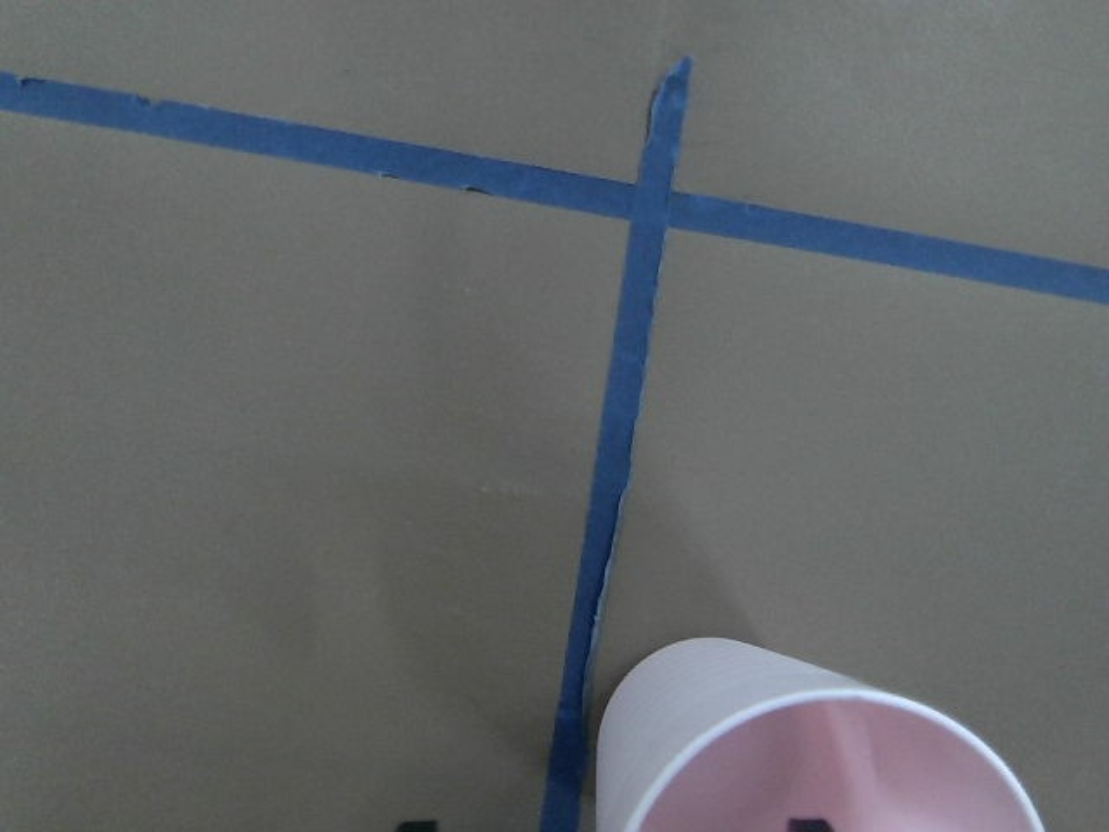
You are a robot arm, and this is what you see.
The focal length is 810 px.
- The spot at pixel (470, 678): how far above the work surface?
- Approx. 0.0 cm.
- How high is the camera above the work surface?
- Approx. 21.5 cm.
